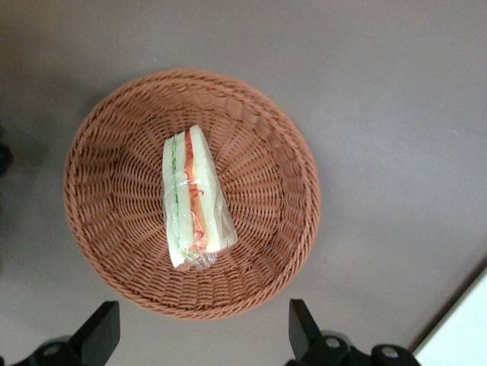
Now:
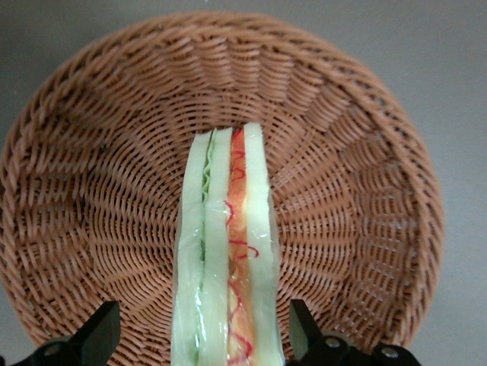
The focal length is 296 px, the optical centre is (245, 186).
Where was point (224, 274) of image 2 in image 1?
[188, 206]
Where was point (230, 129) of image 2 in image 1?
[183, 132]
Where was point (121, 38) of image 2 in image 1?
[112, 98]
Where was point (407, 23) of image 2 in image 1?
[277, 42]
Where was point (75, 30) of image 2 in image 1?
[84, 95]
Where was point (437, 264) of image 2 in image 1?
[315, 181]
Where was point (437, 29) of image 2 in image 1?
[296, 41]
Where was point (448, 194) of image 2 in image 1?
[334, 140]
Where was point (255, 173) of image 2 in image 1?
[198, 153]
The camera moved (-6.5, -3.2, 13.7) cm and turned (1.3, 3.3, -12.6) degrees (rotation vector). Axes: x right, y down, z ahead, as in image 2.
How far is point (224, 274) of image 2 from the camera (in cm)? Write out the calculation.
Same point in image 1: (188, 206)
Lens distortion: small
Corrected for the turn = (188, 206) rotated by (-1.3, -3.3, 12.6) degrees = (166, 198)
Disparity in y = 198 - 274 = -76 px
Pixels from centre = 198 - 186 = 12 px
Depth = (focal length × move down - pixels from centre × move ahead) / disparity = (296 × (-3.2) - 12 × 13.7) / (-76) = (-947.2 - 164.4) / (-76) = -1111.6 / (-76) = 14.6 cm
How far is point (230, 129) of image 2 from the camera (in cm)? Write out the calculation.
Same point in image 1: (183, 132)
Lens distortion: small
Corrected for the turn = (183, 132) rotated by (-1.3, -3.3, 12.6) degrees = (178, 124)
Disparity in x = 178 - 230 = -52 px
Pixels from centre = 178 - 245 = -67 px
Depth = (focal length × move right - pixels from centre × move ahead) / disparity = (296 × (-6.5) - (-67) × 13.7) / (-52) = (-1924 - (-917.9)) / (-52) = -1006.1 / (-52) = 19.3 cm
